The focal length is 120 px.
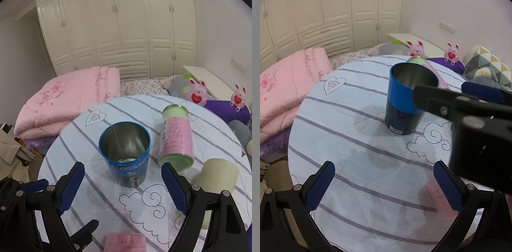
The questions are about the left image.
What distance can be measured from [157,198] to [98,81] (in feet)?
3.417

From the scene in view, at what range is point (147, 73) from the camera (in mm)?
1783

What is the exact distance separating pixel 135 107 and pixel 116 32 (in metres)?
1.591

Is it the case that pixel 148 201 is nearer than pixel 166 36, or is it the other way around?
pixel 148 201

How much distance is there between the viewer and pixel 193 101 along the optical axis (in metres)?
0.524

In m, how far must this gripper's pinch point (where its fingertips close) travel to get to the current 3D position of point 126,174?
0.028

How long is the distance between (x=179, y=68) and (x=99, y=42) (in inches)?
52.18

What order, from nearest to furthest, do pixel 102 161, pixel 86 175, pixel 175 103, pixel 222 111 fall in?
pixel 86 175
pixel 102 161
pixel 175 103
pixel 222 111

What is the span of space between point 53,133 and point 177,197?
88.9 cm

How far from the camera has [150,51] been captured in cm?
151.0

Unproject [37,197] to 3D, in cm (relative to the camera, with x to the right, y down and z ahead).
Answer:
(-6.3, 5.0, 5.6)

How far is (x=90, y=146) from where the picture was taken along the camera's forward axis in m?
0.274

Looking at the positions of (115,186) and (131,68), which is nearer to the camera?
(115,186)

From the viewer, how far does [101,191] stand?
197mm

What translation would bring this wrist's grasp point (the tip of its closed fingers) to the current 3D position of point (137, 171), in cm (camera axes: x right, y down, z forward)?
(1.8, 1.6, 2.2)

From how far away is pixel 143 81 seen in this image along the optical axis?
4.651 ft

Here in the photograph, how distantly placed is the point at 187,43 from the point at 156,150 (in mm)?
1927

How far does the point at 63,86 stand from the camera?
988 mm

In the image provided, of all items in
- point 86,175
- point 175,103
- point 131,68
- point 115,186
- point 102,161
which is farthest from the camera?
point 131,68

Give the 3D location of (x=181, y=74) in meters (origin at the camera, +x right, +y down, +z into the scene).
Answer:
(0.945, -0.886, 1.742)

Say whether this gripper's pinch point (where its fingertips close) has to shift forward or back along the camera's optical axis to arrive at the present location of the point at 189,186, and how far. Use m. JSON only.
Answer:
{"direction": "back", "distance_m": 0.055}

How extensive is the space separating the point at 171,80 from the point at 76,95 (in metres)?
0.945

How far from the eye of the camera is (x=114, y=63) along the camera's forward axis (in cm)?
166.7

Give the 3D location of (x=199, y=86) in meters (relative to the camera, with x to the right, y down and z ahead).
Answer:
(0.359, -0.199, 0.482)

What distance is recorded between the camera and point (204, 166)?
162mm

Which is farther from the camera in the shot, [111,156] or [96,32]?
[96,32]

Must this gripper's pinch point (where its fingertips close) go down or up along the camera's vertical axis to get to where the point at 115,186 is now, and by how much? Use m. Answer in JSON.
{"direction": "down", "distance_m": 0.069}
